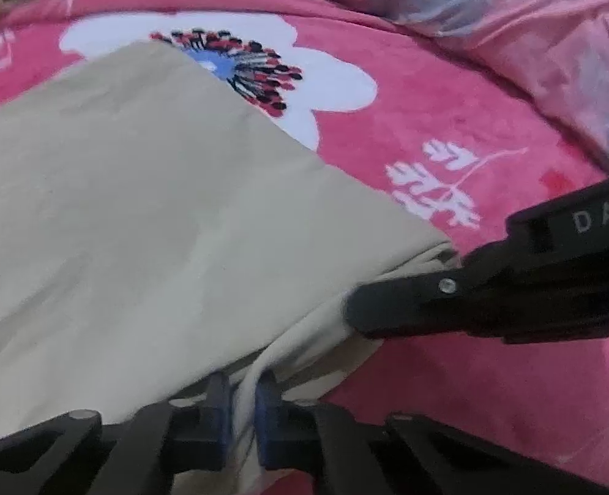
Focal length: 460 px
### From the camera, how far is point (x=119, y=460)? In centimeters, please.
7.0

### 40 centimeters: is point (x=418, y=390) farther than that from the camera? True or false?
false

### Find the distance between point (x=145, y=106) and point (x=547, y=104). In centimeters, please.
40.4

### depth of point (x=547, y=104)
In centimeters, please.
42.4

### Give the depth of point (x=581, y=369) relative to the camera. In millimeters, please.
255

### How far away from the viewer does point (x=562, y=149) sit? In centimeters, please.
40.6

